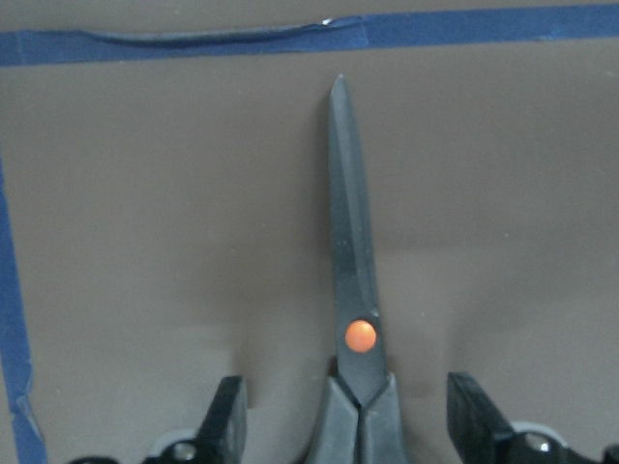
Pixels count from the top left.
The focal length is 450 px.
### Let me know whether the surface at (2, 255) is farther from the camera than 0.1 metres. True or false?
true

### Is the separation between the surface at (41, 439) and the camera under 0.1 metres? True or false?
false

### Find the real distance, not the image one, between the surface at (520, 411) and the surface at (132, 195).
about 0.152 metres

